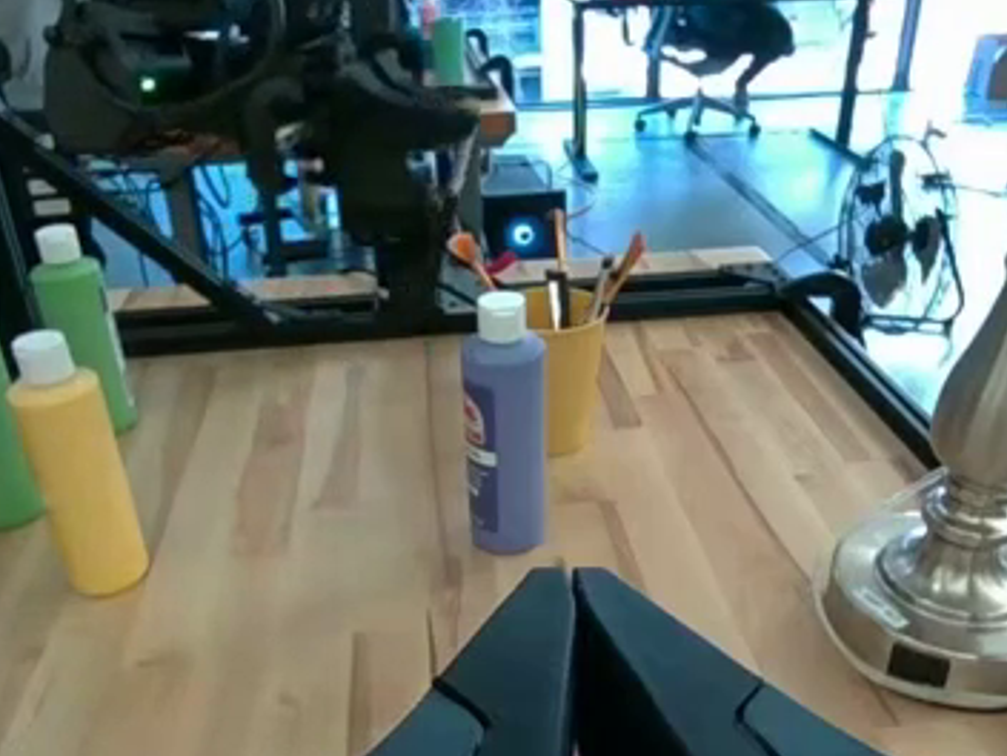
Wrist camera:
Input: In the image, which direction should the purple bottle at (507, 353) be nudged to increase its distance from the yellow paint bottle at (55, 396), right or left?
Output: right
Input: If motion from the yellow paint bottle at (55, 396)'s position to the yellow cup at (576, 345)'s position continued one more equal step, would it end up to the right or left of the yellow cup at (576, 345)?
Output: right
